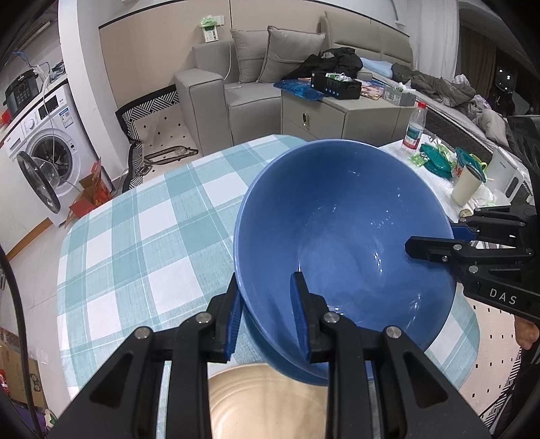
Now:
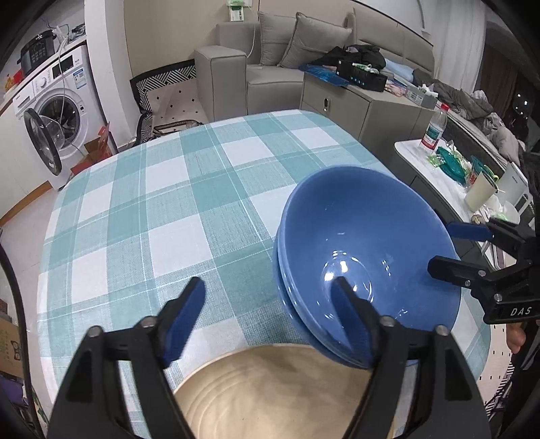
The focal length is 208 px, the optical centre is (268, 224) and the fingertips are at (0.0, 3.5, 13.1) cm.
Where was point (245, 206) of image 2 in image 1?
[226, 246]
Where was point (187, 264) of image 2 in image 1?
[183, 301]
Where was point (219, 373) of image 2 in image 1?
[214, 388]
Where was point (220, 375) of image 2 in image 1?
[215, 389]
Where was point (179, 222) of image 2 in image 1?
[172, 265]
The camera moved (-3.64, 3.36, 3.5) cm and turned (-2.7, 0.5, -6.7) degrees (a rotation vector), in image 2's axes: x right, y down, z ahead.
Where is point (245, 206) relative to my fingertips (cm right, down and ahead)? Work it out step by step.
Match in image 1: (226, 246)
Lens distortion: small
With the camera's turn undone = (226, 246) rotated by (2.7, -0.5, 6.7) degrees = (223, 231)
Shift in y = 231 − 206 = 25 px
Pixels from centre = 231 − 224 = 7 px
Depth = (focal length × move down − pixels from centre × move ahead) ÷ shift = (208 × 3.36 − 7 × 3.5) ÷ 25 = (698.88 − 24.5) ÷ 25 = 674.38 ÷ 25 = 27.0 cm
Right of the camera = (x − centre x) × depth ÷ focal length = (245 − 268) × 27.0 ÷ 208 = -3.0 cm
Down from the camera = (y − centre y) × depth ÷ focal length = (206 − 224) × 27.0 ÷ 208 = -2.3 cm
Offset = (right, down, depth) − fingertips = (-3.0, -2.3, 27.0) − (0.0, 3.5, 13.1) = (-3.0, -5.8, 13.9) cm
Between the fingers? no
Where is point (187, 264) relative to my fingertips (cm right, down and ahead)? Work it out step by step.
Match in image 1: (183, 301)
Lens distortion: too large to triangulate
Depth ≈ 21.7 cm
Right of the camera ≈ -9.1 cm
Down from the camera ≈ 4.4 cm
Offset = (right, down, depth) − fingertips = (-9.1, 4.4, 21.7) − (0.0, 3.5, 13.1) = (-9.1, 0.9, 8.6) cm
Between the fingers? no
